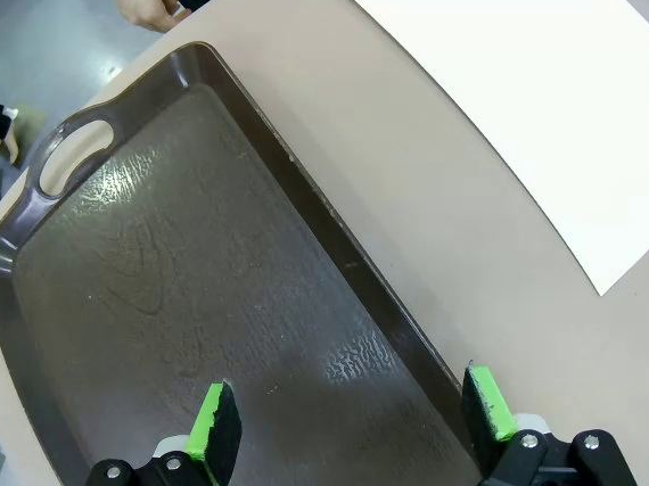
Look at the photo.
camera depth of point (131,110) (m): 0.28
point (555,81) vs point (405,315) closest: point (405,315)
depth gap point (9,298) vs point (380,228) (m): 0.04
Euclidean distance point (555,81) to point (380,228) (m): 0.17
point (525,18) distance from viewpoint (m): 0.26
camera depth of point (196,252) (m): 0.26
